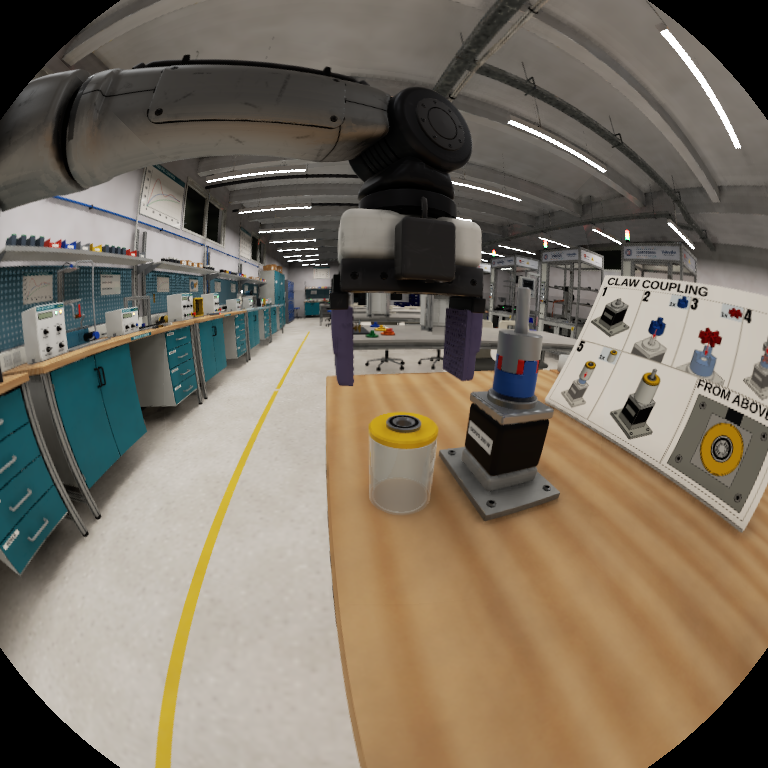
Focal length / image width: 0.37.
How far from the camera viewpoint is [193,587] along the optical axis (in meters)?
0.699

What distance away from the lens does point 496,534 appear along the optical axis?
18.9 centimetres

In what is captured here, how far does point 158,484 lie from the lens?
4.030 ft

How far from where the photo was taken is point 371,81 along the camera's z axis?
158.0 cm

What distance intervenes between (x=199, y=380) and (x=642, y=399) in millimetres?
3267

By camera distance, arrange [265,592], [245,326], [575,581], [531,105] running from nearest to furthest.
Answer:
[575,581] < [265,592] < [531,105] < [245,326]

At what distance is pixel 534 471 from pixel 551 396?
0.284 meters

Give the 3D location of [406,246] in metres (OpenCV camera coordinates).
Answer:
(0.012, -0.074, 0.138)

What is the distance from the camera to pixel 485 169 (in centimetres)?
344.9

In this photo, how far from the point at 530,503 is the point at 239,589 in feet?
3.570

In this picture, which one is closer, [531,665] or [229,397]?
[531,665]

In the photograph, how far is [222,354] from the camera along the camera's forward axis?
10.140 feet

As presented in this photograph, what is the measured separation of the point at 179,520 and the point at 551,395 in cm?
158.1

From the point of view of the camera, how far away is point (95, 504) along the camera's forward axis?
2.687ft

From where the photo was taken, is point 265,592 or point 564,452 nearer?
point 564,452

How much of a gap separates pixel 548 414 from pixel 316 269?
14.616 meters

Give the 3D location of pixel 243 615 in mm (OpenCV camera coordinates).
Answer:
(-487, 802, 651)

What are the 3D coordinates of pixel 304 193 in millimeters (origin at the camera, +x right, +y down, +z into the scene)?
(-1548, -3710, 4445)

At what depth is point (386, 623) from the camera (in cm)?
12.2

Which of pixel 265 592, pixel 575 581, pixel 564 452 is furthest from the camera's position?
pixel 265 592

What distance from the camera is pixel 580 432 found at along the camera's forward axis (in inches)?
13.77

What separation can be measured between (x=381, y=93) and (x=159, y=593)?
1407 millimetres

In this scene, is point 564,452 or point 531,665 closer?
point 531,665
